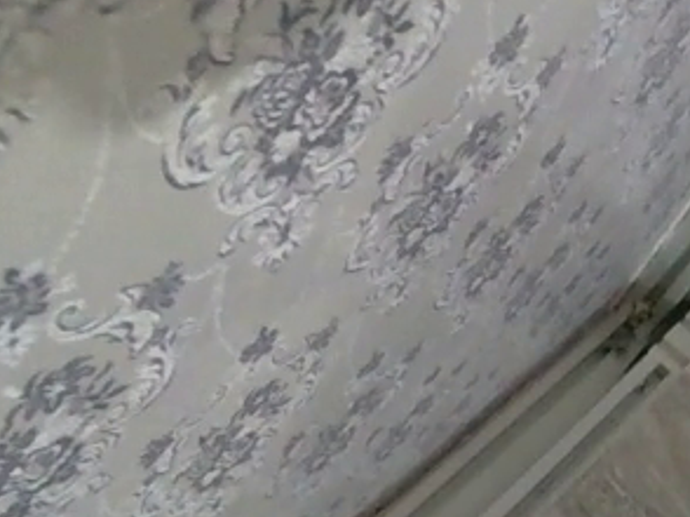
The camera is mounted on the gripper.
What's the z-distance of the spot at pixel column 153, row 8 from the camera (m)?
It's roughly 0.111 m from the lens.
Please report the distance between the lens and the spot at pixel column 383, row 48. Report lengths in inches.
Approximately 6.2 in.
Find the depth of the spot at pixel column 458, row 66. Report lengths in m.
0.184 m from the camera.
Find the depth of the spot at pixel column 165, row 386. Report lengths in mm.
I'd estimate 192 mm.
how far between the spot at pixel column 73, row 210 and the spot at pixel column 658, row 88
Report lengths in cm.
It comes to 23.8 cm.
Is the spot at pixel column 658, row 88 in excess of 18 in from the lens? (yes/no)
no
